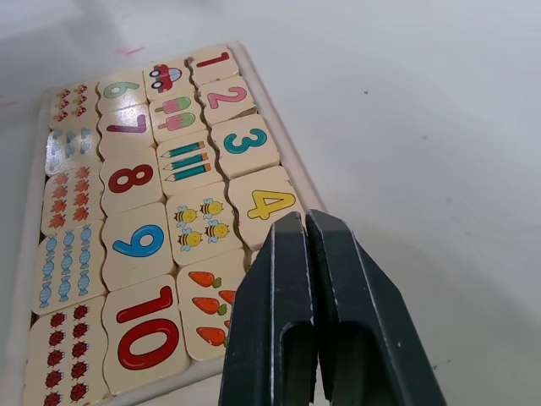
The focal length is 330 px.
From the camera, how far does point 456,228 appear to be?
0.131 m

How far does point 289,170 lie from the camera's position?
6.06 inches

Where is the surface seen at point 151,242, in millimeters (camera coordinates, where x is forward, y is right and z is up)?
(137, -49, -17)

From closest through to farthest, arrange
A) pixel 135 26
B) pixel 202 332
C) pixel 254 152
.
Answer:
pixel 202 332 → pixel 254 152 → pixel 135 26

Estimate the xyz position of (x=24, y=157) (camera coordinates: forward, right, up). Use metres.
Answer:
(0.180, -0.135, 0.024)

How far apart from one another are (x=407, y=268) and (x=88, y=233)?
0.133m

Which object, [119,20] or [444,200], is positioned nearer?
[444,200]

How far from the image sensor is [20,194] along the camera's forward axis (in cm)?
16.4

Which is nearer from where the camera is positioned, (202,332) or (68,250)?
(202,332)

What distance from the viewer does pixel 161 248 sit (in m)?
0.135

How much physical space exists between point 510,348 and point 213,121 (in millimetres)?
157

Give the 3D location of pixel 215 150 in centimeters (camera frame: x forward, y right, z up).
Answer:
(16.4, -2.7, 2.5)

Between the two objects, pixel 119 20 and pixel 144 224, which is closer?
pixel 144 224

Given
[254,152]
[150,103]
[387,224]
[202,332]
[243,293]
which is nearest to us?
[243,293]

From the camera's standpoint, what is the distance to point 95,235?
0.142 meters

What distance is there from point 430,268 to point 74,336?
0.438 feet

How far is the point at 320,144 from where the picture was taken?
0.533ft

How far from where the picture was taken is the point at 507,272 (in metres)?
0.120

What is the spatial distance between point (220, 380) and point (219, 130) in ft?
0.373

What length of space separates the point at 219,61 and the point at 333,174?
110 mm

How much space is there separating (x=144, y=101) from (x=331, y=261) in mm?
163

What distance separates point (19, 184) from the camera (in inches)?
6.62

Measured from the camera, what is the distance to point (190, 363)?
0.111 metres
